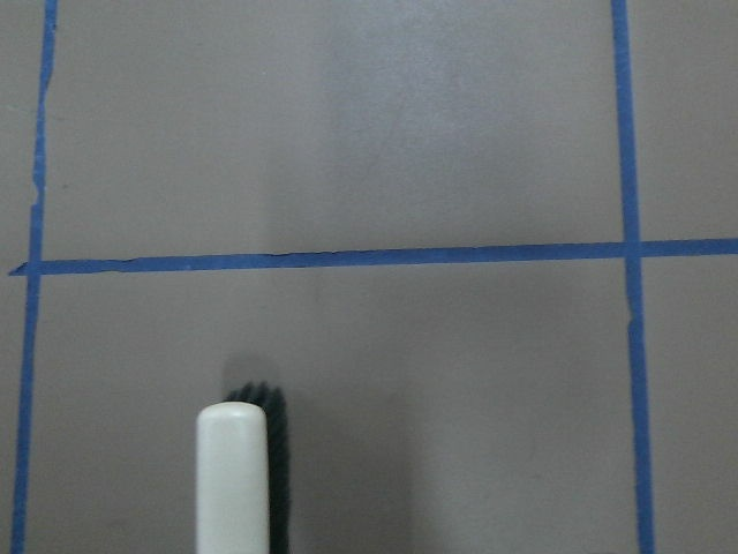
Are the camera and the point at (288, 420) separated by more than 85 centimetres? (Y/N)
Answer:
N
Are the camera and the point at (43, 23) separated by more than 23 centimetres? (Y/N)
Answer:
Y
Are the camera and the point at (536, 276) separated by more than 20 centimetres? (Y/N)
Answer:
Y
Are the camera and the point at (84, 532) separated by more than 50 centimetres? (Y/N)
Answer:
N
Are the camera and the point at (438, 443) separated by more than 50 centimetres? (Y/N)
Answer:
N
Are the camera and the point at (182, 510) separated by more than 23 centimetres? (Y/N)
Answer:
Y
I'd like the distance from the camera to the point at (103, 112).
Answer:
37.9 centimetres
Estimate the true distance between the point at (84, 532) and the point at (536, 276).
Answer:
34.1 centimetres
